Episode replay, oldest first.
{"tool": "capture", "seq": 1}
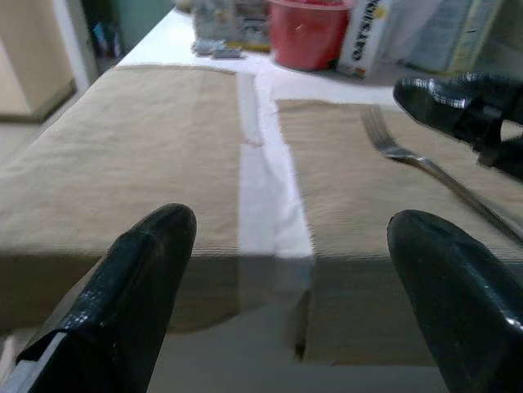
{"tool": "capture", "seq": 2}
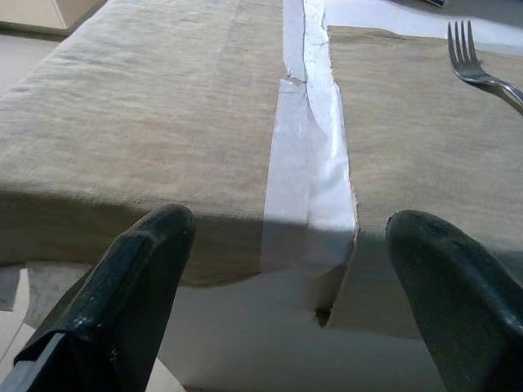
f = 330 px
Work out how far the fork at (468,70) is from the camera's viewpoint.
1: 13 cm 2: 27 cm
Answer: 2: 27 cm
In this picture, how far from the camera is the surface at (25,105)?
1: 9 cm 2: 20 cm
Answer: 2: 20 cm
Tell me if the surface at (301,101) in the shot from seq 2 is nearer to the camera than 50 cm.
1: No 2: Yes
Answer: 2: Yes
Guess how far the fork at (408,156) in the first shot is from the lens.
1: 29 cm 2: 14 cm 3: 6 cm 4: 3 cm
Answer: 1: 29 cm
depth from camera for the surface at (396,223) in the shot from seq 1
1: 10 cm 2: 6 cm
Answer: 1: 10 cm
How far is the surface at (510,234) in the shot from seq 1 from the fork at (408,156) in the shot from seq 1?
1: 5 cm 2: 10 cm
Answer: 2: 10 cm
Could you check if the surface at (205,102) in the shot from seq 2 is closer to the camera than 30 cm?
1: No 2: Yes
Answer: 2: Yes
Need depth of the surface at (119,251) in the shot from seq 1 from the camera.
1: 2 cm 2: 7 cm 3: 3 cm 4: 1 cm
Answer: 2: 7 cm
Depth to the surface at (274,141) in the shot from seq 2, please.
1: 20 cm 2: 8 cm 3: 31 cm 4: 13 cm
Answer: 1: 20 cm
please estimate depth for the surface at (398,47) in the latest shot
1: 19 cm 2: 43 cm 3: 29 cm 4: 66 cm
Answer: 3: 29 cm
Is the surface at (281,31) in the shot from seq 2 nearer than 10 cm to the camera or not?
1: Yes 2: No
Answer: 2: No
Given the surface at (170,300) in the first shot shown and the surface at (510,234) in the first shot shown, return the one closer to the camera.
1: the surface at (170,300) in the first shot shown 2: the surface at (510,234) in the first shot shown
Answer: 1: the surface at (170,300) in the first shot shown
